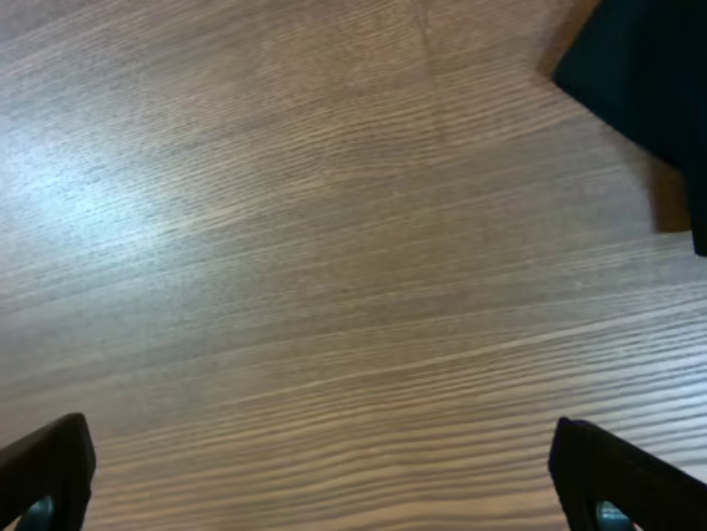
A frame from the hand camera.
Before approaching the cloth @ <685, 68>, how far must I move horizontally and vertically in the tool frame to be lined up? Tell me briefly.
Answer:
Shift 16.3 centimeters to the right and 6.3 centimeters up.
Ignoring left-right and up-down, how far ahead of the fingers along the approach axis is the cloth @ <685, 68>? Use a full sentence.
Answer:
The gripper's remaining advance to be level with the cloth @ <685, 68> is 16.7 centimeters.
